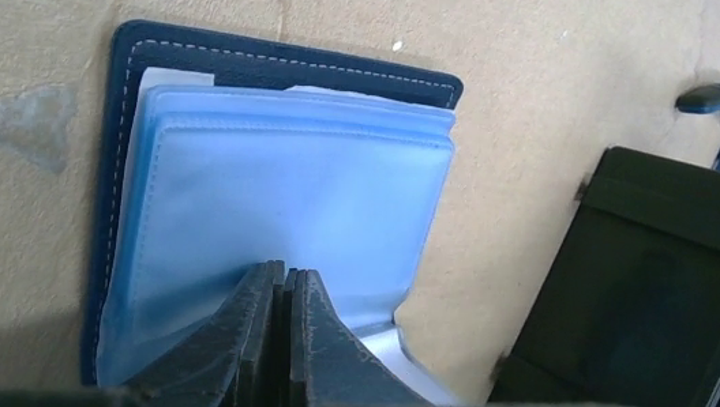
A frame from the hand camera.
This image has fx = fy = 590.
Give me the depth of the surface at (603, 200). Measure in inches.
10.7
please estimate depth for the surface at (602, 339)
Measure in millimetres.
260
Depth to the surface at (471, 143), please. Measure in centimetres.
20.8
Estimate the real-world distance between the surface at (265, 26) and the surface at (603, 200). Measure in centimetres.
19.5
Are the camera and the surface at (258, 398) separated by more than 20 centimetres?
nope
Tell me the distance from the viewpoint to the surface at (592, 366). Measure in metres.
0.259
